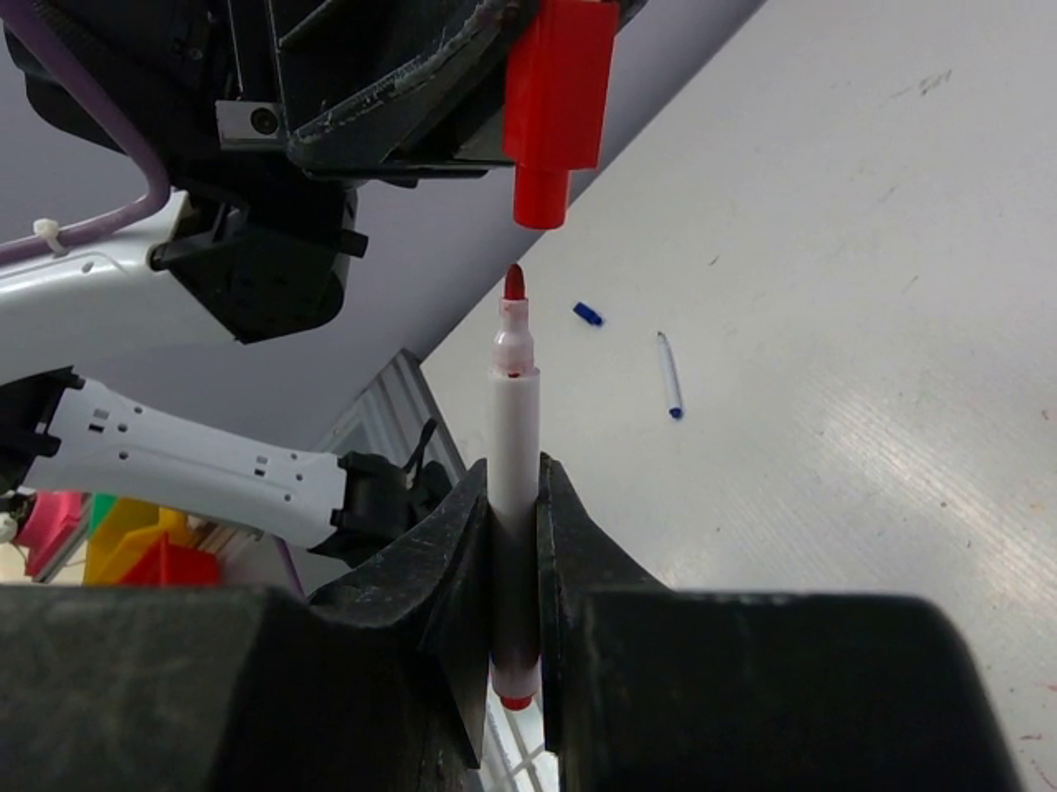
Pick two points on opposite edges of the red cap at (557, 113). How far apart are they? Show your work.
Physical size ≈ 1.6 cm
Edges: (504, 106), (603, 120)
Size in the image = √((603 - 504)² + (120 - 106)²) = 100 px
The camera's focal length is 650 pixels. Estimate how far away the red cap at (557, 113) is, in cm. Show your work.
Depth = focal length · physical size / size in the image = 650 · 1.6 / 100 = 10.4 cm
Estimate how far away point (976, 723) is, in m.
0.031
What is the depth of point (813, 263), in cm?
51.3
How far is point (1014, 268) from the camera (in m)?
0.417
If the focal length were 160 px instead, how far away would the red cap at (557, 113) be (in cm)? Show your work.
Depth = focal length · physical size / size in the image = 160 · 1.6 / 100 = 2.6 cm
